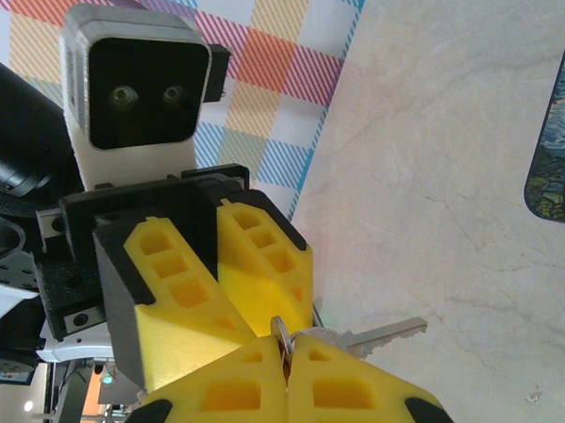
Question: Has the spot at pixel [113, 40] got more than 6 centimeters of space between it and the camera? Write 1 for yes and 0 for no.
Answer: 1

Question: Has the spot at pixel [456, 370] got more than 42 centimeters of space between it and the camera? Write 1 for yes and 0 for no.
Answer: 0

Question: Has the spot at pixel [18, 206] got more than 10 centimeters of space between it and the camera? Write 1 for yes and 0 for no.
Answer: 1

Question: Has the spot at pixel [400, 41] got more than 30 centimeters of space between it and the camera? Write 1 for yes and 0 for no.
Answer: 1

